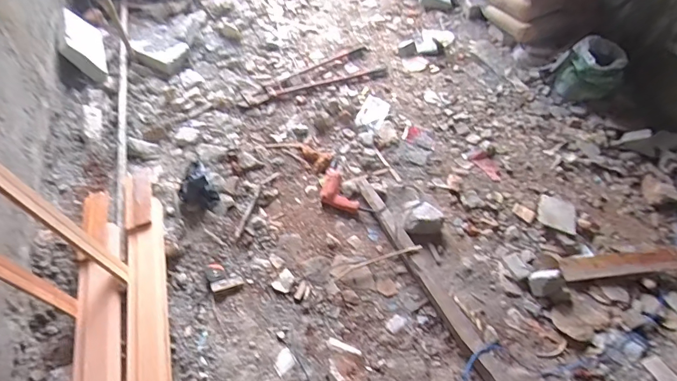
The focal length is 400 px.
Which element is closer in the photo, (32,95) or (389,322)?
(389,322)

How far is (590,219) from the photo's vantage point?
1711 millimetres

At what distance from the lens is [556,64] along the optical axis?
2.164 meters

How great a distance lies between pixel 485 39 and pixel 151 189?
2.150 meters

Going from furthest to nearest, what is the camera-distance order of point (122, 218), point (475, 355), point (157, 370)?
point (122, 218) → point (475, 355) → point (157, 370)

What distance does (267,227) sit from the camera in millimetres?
1554

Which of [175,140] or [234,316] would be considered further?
[175,140]

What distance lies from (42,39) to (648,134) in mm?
2933

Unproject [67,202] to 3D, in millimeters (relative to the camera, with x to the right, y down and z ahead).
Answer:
(-1024, 46, 1499)

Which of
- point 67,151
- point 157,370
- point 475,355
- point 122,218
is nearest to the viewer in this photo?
point 157,370

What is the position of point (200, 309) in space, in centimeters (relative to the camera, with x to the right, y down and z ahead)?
(-46.4, 40.1, 133.3)

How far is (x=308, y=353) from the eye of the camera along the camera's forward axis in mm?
1273

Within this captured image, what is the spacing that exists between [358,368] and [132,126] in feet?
4.723

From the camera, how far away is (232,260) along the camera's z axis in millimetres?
1475

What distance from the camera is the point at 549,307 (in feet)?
4.849

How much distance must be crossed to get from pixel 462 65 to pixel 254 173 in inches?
55.04

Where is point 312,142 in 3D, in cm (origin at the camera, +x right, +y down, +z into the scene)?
(-12.0, -22.0, 182.9)

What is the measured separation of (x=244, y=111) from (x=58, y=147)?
78.0cm

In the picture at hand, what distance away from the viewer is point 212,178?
1.612 m

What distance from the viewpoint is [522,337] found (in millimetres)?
1384

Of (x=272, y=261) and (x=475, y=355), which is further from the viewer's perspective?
(x=272, y=261)

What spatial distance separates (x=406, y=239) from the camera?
1543 mm

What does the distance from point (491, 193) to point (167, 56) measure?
69.20 inches
